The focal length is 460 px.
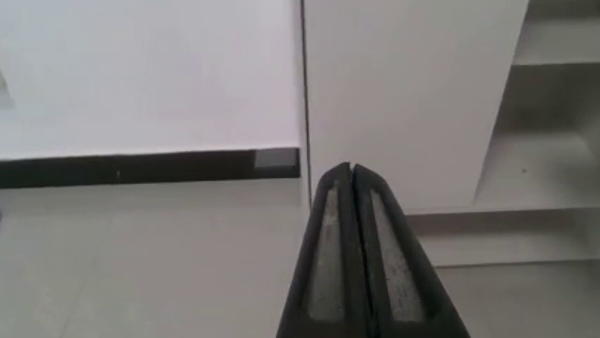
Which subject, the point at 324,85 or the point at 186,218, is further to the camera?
the point at 186,218

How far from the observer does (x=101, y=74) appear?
824mm

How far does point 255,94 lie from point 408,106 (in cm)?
35.4

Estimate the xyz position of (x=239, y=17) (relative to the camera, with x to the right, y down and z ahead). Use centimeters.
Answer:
(-9.8, -24.5, 77.3)

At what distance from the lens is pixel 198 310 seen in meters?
0.716

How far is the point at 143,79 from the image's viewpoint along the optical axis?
831 millimetres

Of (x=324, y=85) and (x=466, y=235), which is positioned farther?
(x=466, y=235)

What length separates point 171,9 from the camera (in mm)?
765

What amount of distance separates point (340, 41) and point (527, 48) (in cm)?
27.7

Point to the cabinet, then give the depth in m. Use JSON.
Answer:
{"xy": [429, 67], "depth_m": 0.547}

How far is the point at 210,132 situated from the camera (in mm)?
897

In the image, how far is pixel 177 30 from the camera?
784 millimetres

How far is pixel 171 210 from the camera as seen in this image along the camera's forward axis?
885 mm

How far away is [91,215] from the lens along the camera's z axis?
879 mm

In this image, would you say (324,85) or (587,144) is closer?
(324,85)

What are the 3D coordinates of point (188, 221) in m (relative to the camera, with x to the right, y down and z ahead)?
(-0.208, 0.099, 0.865)

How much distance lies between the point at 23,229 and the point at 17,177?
125 millimetres

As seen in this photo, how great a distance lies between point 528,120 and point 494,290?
1.029ft
